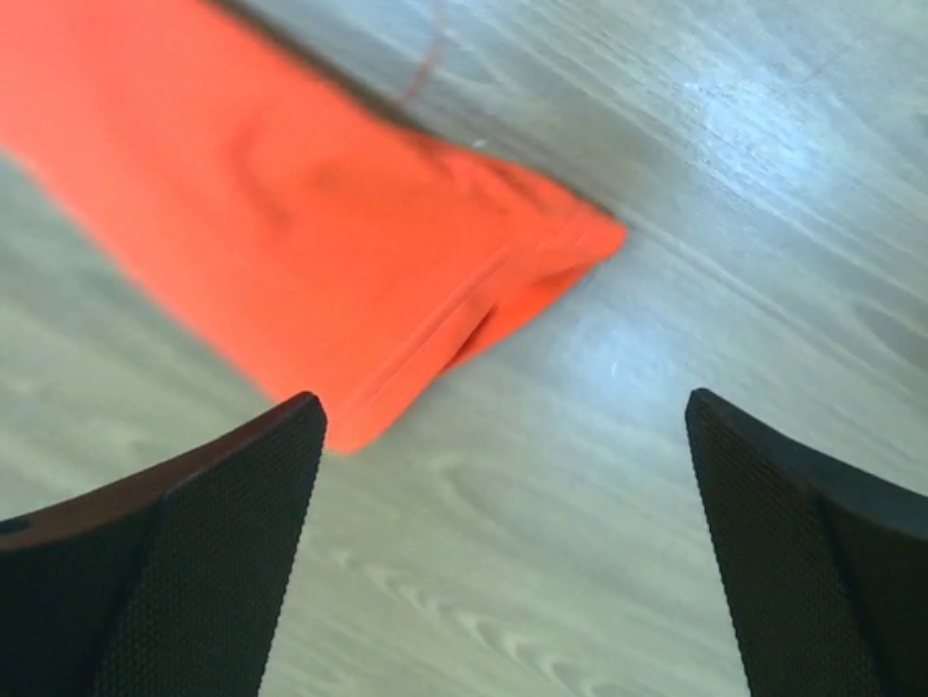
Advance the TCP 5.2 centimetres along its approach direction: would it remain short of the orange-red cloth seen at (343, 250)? Yep
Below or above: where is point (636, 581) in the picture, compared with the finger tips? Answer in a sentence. In the picture, point (636, 581) is below the finger tips.
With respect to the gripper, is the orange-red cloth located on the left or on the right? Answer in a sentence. To grasp the orange-red cloth, the jaws have to slide left.
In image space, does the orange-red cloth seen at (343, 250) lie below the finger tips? Nope.
